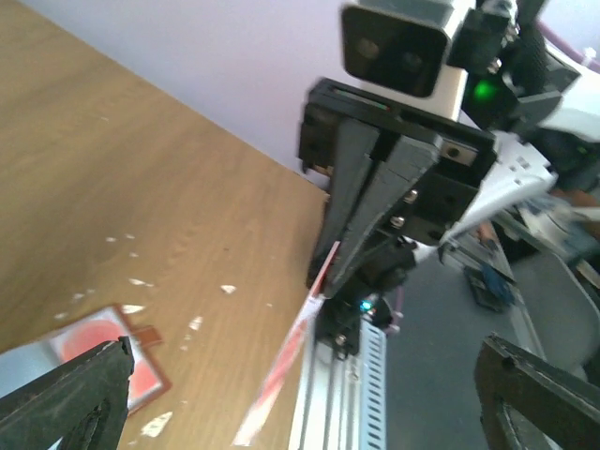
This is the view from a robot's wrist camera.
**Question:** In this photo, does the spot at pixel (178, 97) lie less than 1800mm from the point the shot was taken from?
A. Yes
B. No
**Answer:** A

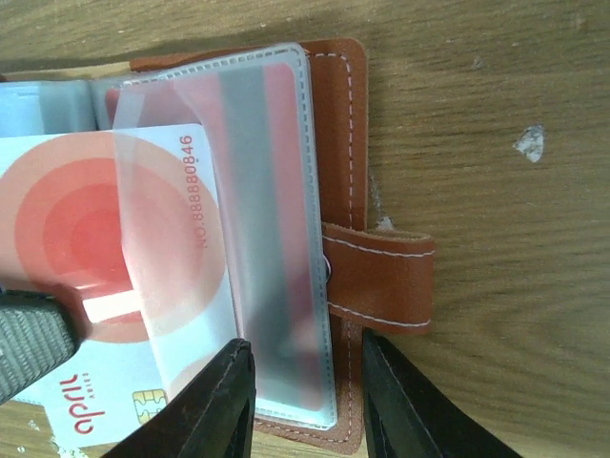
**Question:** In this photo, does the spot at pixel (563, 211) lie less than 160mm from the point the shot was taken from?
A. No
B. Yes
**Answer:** B

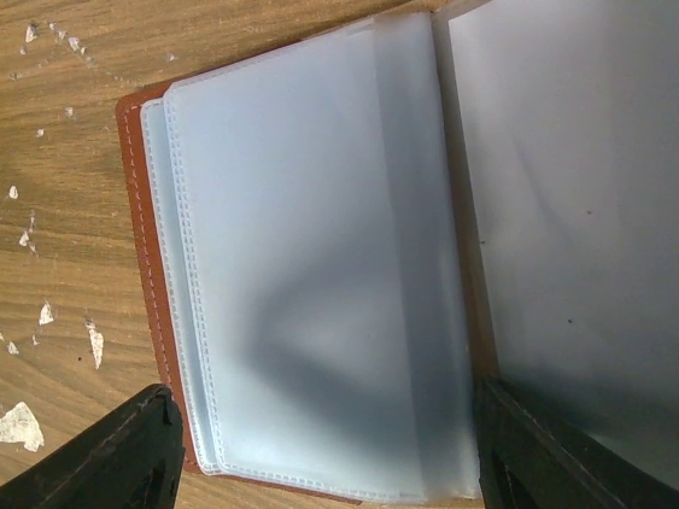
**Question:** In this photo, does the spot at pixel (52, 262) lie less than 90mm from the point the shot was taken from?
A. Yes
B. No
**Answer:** B

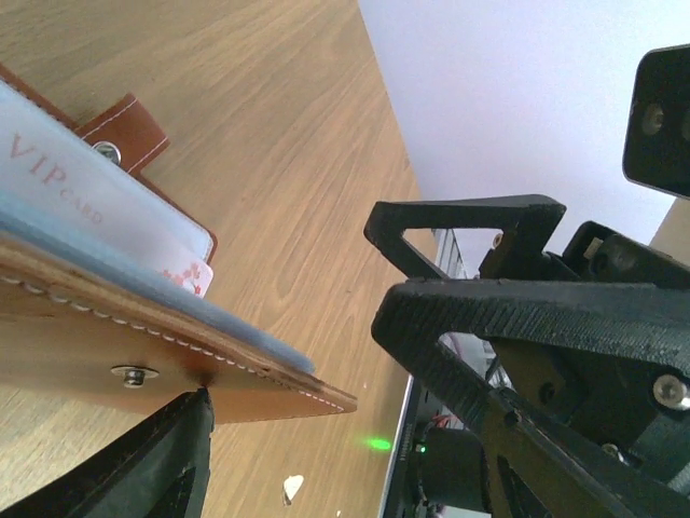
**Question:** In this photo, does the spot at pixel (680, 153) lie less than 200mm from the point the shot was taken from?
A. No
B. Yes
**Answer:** B

